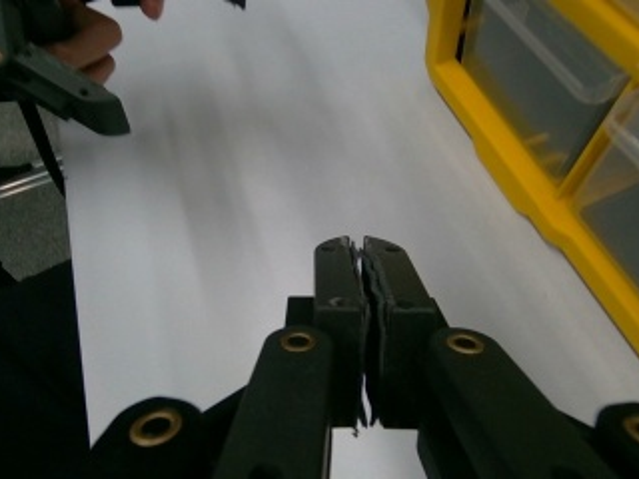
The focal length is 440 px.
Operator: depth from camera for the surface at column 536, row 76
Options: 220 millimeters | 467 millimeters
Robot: 220 millimeters
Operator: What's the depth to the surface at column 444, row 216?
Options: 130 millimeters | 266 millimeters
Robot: 266 millimeters
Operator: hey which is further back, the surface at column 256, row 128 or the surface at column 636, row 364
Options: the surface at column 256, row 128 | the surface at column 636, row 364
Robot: the surface at column 256, row 128
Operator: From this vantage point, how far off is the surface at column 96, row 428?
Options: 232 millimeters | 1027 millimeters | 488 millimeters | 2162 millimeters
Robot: 232 millimeters
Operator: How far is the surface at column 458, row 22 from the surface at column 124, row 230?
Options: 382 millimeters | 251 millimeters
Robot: 251 millimeters
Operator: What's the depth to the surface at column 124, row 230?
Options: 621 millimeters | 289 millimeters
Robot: 289 millimeters
